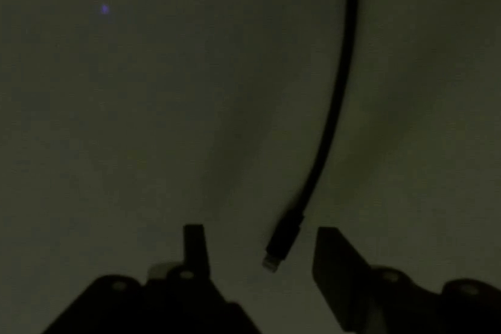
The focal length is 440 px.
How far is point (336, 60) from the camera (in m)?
0.16
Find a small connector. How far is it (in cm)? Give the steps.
Position in the image: (288, 226)
Endpoints: (267, 269), (296, 211)
Size in the image = √((296 - 267)² + (269 - 211)²) = 65 px
True size ≈ 2.9 cm
Distance = focal length × true size / size in the image = 440 × 2.9 / 65 = 19.6 cm
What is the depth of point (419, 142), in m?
0.18
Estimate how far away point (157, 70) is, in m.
0.16
